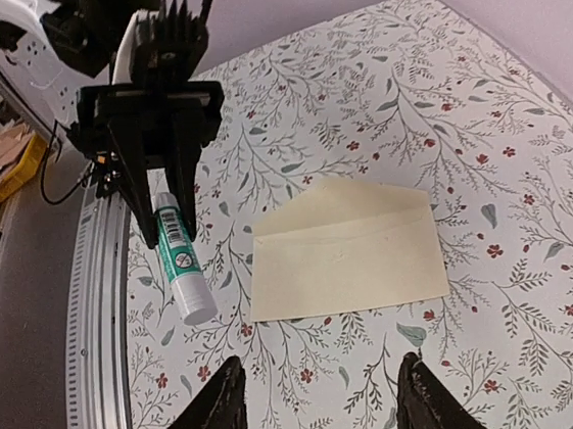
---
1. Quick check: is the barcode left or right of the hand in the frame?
left
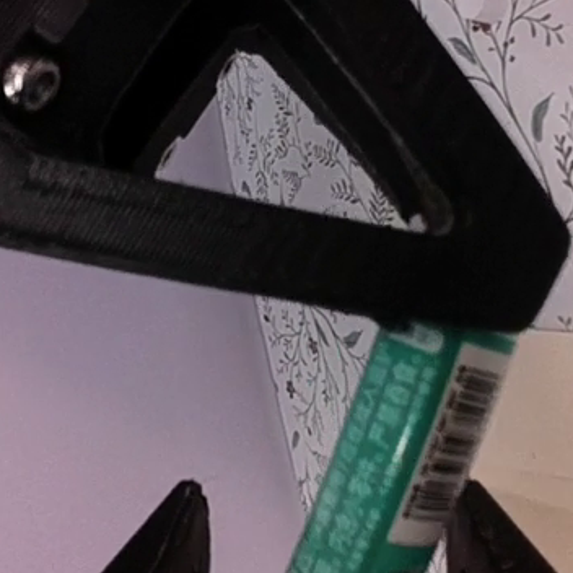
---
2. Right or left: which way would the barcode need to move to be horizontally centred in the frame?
left
